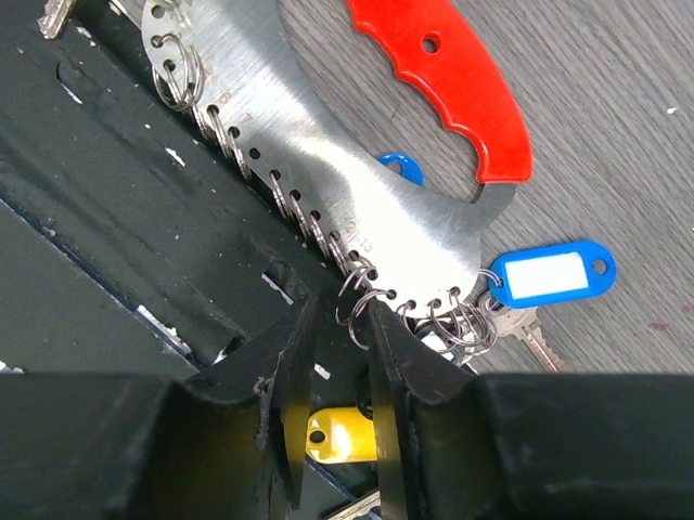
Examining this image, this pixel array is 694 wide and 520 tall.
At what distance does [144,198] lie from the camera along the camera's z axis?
0.483 feet

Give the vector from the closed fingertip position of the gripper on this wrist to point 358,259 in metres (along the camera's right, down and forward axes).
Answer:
(0.006, -0.018, 0.010)

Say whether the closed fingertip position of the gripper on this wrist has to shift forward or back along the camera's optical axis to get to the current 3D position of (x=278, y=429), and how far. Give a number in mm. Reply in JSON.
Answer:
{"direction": "back", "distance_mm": 80}

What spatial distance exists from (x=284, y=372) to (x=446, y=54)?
122mm

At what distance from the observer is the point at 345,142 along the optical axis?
151 mm

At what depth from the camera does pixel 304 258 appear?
0.156 metres

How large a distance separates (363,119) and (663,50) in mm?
119

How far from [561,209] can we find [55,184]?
0.604 feet

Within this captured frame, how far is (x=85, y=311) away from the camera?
0.485 feet

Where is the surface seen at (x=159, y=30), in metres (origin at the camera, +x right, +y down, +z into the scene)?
(-0.063, -0.077, 0.141)

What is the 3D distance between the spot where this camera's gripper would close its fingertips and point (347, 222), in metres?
0.032

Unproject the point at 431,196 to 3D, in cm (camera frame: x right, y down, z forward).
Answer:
(3.0, -2.3, 15.6)

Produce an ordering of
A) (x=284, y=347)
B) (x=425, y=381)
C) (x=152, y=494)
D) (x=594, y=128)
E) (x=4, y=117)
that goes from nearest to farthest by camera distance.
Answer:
(x=152, y=494), (x=425, y=381), (x=284, y=347), (x=4, y=117), (x=594, y=128)

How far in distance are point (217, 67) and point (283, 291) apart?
0.267 ft

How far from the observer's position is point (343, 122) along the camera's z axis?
0.152 meters

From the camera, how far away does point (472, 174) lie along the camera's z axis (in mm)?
159

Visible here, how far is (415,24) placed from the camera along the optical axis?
0.145 metres

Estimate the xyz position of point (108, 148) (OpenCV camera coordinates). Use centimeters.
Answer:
(-8.2, -3.8, 14.4)

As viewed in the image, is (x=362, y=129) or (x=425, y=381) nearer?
(x=425, y=381)

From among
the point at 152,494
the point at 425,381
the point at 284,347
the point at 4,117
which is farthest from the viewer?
the point at 4,117

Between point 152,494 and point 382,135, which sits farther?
point 382,135

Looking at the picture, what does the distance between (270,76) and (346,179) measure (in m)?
0.044

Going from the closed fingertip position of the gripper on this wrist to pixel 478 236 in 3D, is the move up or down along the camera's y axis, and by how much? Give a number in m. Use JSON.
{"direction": "up", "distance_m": 0.027}

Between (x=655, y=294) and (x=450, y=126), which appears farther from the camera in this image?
(x=655, y=294)

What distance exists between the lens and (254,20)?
144 millimetres

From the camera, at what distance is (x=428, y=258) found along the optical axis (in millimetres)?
157

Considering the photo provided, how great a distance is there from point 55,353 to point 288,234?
9.2cm
